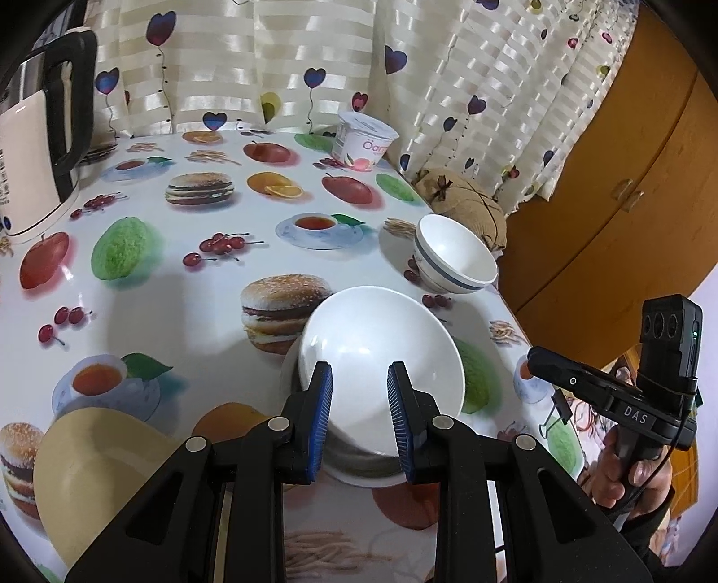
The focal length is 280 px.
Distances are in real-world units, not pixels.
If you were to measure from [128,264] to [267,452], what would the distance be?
0.25 metres

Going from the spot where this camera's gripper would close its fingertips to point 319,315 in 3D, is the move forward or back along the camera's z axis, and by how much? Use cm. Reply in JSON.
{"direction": "forward", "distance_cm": 3.2}

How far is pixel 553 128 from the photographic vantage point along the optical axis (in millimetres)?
585

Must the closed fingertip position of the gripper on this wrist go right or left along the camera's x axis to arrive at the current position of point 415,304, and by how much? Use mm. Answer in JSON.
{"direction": "right", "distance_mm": 42}

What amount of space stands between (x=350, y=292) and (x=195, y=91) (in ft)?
1.51

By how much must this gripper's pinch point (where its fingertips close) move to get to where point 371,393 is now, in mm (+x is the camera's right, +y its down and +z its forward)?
(10, 30, 55)

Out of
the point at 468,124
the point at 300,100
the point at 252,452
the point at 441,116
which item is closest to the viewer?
the point at 252,452

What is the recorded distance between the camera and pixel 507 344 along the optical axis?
1.069ft

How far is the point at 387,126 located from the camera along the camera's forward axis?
1.501 ft

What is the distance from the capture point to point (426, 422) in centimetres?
8.0

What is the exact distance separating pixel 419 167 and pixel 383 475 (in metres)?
0.75

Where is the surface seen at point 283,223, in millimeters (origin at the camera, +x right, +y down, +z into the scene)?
(-86, -91, 307)

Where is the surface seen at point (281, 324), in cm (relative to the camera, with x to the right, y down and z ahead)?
(-6.5, 2.0, 23.1)

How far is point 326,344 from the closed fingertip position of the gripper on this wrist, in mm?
49

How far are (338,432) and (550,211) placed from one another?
41.67 inches

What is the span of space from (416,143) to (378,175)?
247 mm

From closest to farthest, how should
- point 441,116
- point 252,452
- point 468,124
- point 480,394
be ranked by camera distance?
point 252,452 < point 480,394 < point 441,116 < point 468,124

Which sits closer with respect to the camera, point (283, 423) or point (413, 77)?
point (283, 423)

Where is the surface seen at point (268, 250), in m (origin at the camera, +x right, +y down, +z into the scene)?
(-0.092, -0.053, 0.275)

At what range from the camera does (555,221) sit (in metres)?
0.79

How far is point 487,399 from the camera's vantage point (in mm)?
262

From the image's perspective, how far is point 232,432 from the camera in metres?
0.16

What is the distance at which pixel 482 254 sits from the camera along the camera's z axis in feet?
1.09

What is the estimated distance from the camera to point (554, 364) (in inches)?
6.34

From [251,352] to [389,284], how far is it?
0.559ft

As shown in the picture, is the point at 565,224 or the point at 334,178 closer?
the point at 334,178

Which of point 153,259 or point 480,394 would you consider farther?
point 480,394
